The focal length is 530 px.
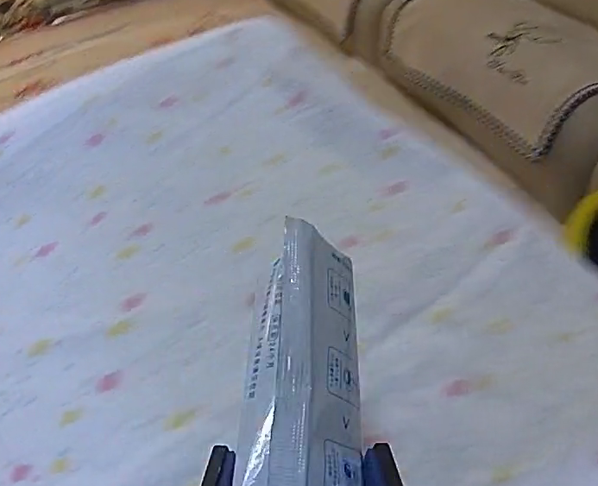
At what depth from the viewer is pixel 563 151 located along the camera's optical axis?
3.144 ft

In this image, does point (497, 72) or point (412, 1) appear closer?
point (497, 72)

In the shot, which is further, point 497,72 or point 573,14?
point 573,14

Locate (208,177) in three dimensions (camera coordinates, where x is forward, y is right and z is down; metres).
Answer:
(0.260, -0.044, -0.033)

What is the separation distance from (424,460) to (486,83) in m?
1.092

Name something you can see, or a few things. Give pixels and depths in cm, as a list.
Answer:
- long white-and-blue plastic wrapper [303, 451]: 10.8 cm

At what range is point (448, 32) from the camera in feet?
3.888

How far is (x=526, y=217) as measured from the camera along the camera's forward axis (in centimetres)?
25.1

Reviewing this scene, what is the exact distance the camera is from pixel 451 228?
0.243 m

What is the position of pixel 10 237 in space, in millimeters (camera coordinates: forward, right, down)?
(230, -138, -7)

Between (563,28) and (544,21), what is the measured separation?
1.99 inches

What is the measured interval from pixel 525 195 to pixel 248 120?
964 millimetres

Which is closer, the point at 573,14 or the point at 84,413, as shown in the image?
the point at 84,413

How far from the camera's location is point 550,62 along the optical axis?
100.2cm

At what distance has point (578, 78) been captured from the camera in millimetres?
955

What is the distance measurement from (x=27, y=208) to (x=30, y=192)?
0.010 meters

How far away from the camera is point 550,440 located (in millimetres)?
168

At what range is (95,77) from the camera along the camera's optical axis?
11.78 inches
